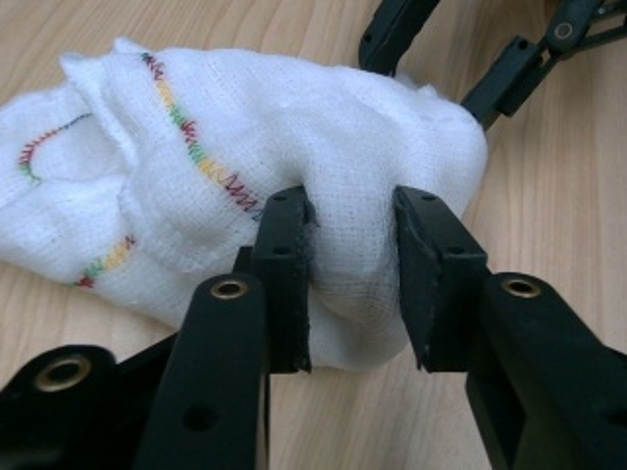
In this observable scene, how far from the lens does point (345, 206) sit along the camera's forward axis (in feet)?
0.326

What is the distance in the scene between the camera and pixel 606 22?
5.15 inches

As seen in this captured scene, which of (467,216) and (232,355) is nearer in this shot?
(232,355)

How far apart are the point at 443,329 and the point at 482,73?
154mm

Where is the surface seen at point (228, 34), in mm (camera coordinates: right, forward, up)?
(-42, 208, 98)

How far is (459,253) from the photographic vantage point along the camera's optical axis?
3.05 inches

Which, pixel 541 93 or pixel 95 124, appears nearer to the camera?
pixel 95 124

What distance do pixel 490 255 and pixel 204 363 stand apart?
12.0cm

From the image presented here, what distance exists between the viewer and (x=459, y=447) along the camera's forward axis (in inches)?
4.76

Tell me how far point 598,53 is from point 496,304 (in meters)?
0.192

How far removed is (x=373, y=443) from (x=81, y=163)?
0.461ft

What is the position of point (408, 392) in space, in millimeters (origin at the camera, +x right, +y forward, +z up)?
(29, 128, -48)

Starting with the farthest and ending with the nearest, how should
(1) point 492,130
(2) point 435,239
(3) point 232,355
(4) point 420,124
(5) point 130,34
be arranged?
1. (5) point 130,34
2. (1) point 492,130
3. (4) point 420,124
4. (2) point 435,239
5. (3) point 232,355

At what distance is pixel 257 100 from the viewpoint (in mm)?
122

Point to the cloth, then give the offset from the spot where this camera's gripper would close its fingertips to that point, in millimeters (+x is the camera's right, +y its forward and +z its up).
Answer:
(202,147), offset (-43, 5, 30)

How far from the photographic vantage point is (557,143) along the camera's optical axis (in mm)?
172

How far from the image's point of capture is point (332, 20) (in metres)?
0.211

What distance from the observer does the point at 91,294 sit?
0.477 ft
